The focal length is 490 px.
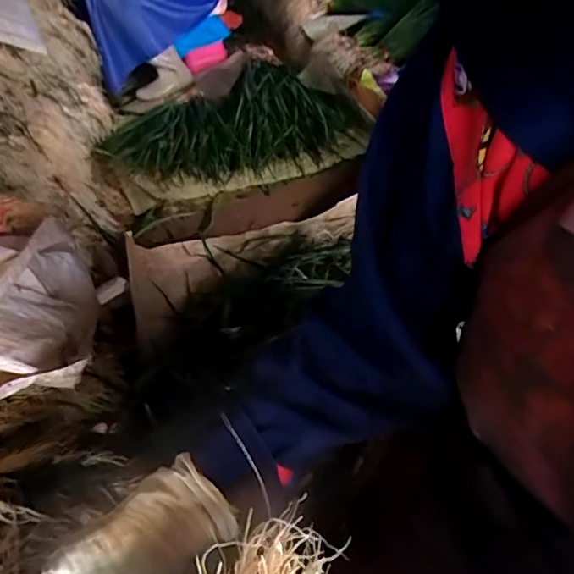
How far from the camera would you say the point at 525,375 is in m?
0.257

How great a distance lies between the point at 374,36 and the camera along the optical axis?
6.559 feet

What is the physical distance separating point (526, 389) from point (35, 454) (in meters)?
0.477

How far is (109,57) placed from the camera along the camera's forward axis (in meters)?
2.107

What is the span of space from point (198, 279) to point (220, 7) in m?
1.589

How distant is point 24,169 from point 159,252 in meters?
0.354

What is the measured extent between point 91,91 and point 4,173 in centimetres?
80.4

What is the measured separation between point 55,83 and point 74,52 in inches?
16.94

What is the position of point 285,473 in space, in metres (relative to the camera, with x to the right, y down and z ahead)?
(-0.001, 0.141, 0.369)

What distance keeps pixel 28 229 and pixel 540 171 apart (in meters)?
0.721

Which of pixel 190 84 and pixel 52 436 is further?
pixel 190 84

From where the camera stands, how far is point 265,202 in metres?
1.420

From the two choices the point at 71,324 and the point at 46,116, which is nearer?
the point at 71,324

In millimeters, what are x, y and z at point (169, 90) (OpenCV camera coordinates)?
(-492, -826, 2058)

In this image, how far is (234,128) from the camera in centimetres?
164.1

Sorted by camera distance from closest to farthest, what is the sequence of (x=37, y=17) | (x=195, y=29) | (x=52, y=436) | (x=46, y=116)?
(x=52, y=436)
(x=46, y=116)
(x=37, y=17)
(x=195, y=29)

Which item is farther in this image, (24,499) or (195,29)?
(195,29)

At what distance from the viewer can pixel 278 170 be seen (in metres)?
1.500

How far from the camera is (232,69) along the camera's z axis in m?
2.194

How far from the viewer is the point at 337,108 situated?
1599mm

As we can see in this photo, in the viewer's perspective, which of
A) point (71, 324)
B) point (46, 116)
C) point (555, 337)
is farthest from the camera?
point (46, 116)

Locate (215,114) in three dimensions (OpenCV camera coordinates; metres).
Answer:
(-0.255, -0.613, 1.745)

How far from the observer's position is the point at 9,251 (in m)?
0.548
